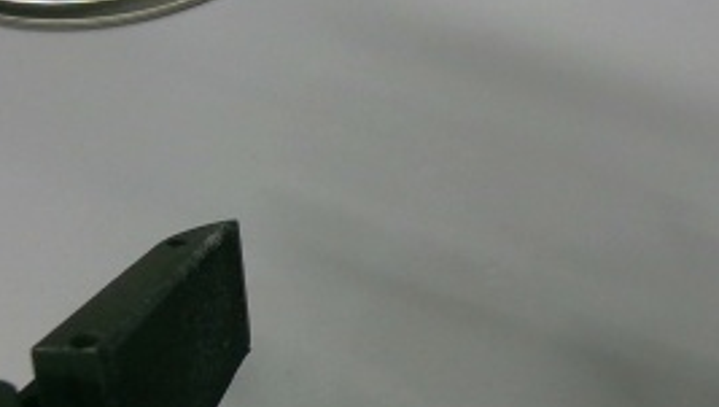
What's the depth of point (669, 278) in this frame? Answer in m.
0.120 meters

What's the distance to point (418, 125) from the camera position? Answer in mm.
146 millimeters

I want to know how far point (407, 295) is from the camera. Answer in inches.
4.9 inches

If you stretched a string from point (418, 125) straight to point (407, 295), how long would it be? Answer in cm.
4.4 centimeters

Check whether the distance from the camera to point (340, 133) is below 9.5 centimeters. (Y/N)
N

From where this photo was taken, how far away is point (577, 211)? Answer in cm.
13.0 centimeters

